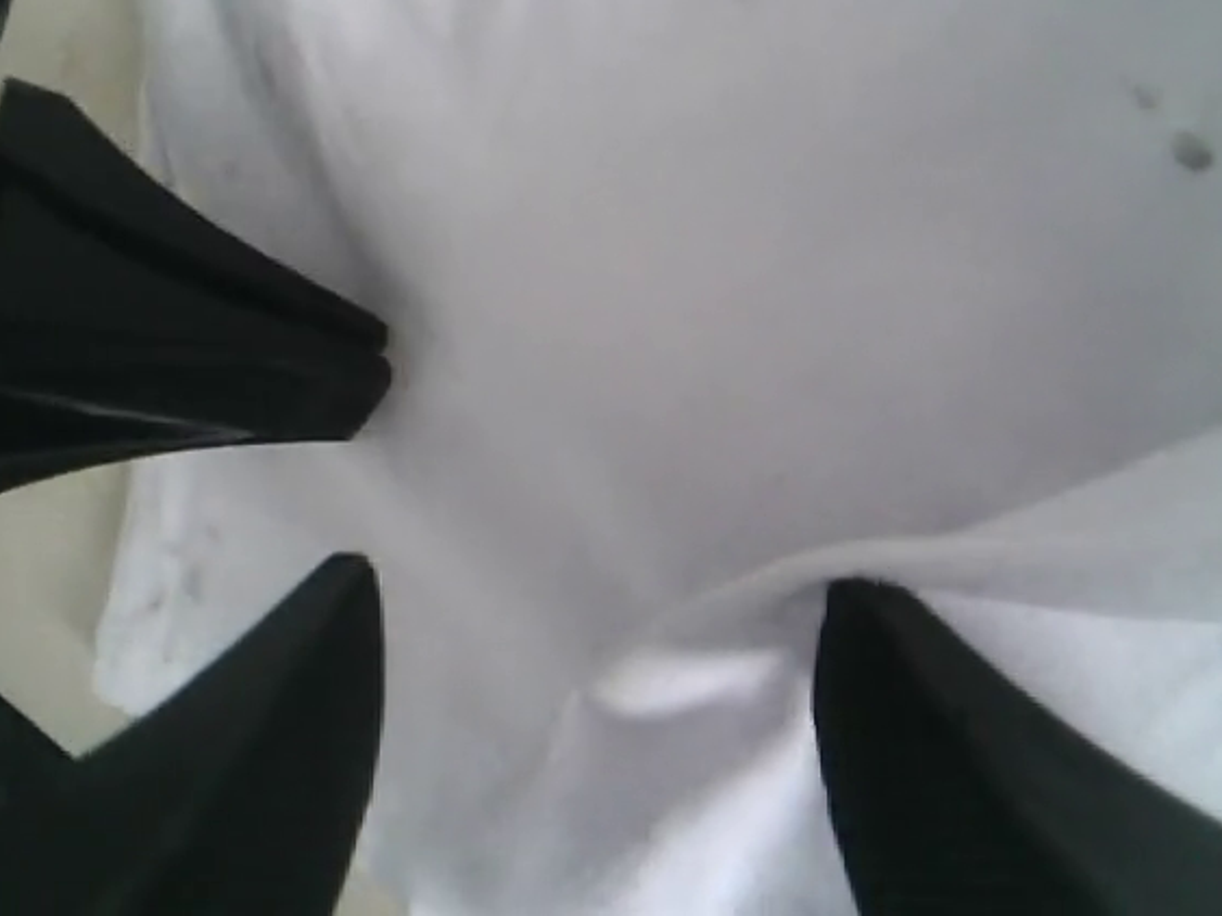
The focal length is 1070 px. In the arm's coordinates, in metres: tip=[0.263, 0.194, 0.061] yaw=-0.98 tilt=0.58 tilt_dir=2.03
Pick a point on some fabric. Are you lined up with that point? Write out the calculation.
Fabric: pixel (806, 226)
Going straight down, the gripper lands at: (800, 468)
Gap right in the image ≈ -0.002 m
Gap up in the image ≈ 0.038 m
Image right, in the arm's axes = (cos(yaw), sin(yaw)) = (cos(-0.98), sin(-0.98)) = (0.557, -0.830)
Image up, in the arm's axes = (-sin(yaw), cos(yaw)) = (0.830, 0.557)
Move = gap right × image right + gap up × image up = -0.002 × (0.557, -0.830) + 0.038 × (0.830, 0.557) = (0.030, 0.023) m
Target = tip + move = (0.263, 0.194) + (0.030, 0.023) = (0.293, 0.217) m
Distance to move = √(0.030² + 0.023²) = 0.038 m
Lined up (within 0.02 m)? 0.038 ≥ 0.02, so no
